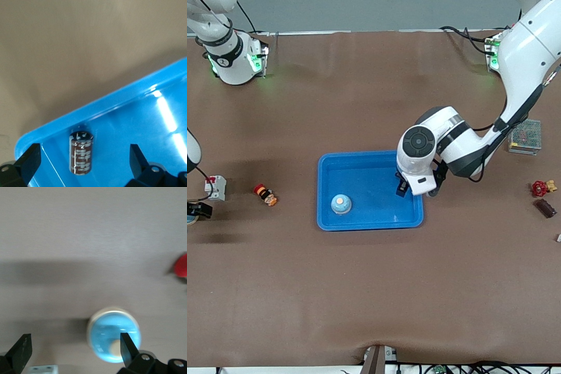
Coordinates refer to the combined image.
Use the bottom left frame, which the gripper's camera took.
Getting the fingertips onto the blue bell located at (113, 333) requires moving four centimetres right, zero centimetres up and zero centimetres back.
